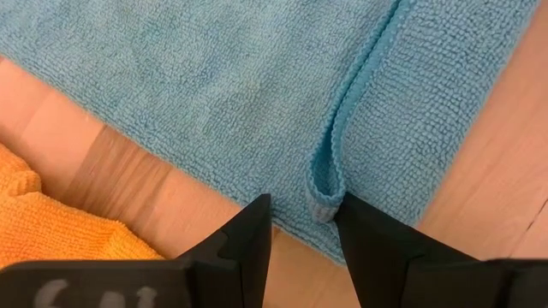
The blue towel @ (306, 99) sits 4 centimetres from the gripper's fingertips.
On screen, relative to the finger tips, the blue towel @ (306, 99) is higher.
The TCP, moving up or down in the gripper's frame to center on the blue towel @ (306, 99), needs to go 4 centimetres up.
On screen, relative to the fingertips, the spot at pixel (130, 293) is lower.
